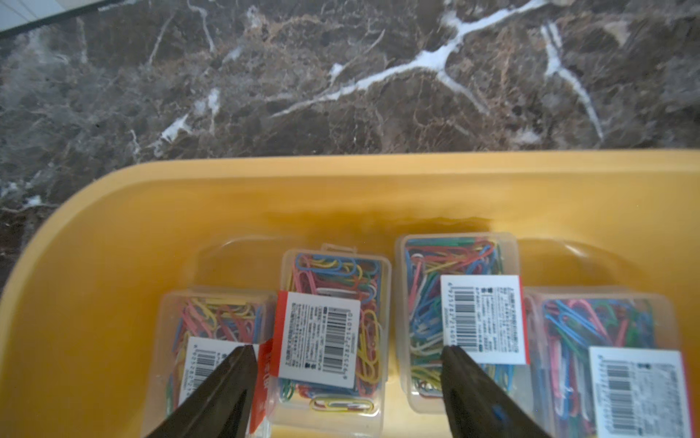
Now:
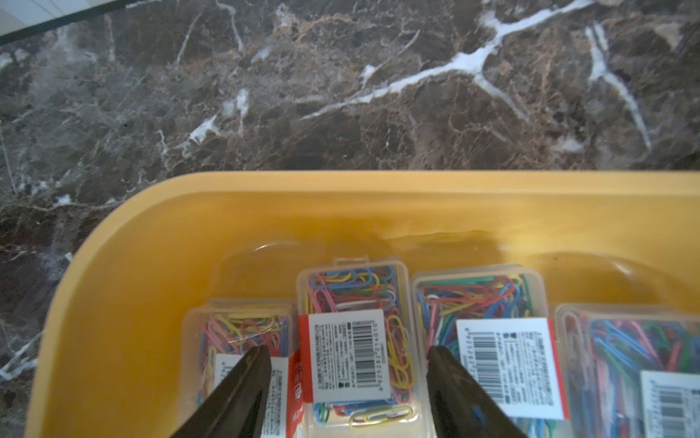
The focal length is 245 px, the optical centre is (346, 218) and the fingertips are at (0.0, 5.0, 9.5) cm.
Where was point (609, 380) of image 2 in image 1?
[562, 357]
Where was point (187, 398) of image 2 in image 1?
[158, 379]
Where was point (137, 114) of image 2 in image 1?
[109, 115]
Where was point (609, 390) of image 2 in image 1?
[562, 367]
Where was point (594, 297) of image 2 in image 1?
[550, 280]
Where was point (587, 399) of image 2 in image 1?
[542, 376]
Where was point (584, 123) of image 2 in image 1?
[541, 116]
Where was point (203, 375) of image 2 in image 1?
[176, 359]
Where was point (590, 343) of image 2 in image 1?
[544, 324]
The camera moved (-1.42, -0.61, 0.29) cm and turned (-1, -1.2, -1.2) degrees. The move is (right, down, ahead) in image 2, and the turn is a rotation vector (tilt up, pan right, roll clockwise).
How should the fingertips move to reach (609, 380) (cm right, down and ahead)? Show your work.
In image 1: (562, 357)
Lens distortion: small
Without the rotation = (562, 357) rotated by (1, 1.2, 1.2) degrees = (566, 359)
Parallax in x = 566 − 609 = -43 px
Pixels from centre = 566 − 346 = 220 px
Depth = (focal length × move right − pixels from centre × move ahead) ÷ parallax = (245 × (-1.42) − 220 × 0.29) ÷ (-43) = (-347.9 − 63.8) ÷ (-43) = -411.7 ÷ (-43) = 9.6 cm
Right of the camera ≈ 10.3 cm
Down from the camera ≈ 5.9 cm
Offset = (right, down, depth) − fingertips = (10.3, 5.9, 9.6) − (0.0, 5.0, 9.5) = (10.3, 0.9, 0.1) cm
Between the fingers? no
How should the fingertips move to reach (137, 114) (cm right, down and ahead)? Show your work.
In image 1: (109, 115)
Lens distortion: small
Without the rotation = (109, 115) rotated by (1, 1.2, 1.2) degrees = (119, 107)
Parallax in x = 119 − 137 = -18 px
Pixels from centre = 119 − 346 = -227 px
Depth = (focal length × move right − pixels from centre × move ahead) ÷ parallax = (245 × (-1.42) − (-227) × 0.29) ÷ (-18) = (-347.9 − (-65.83)) ÷ (-18) = -282.07 ÷ (-18) = 15.7 cm
Right of the camera ≈ -13.4 cm
Down from the camera ≈ -6.3 cm
Offset = (right, down, depth) − fingertips = (-13.4, -6.3, 15.7) − (0.0, 5.0, 9.5) = (-13.4, -11.3, 6.2) cm
Between the fingers? no
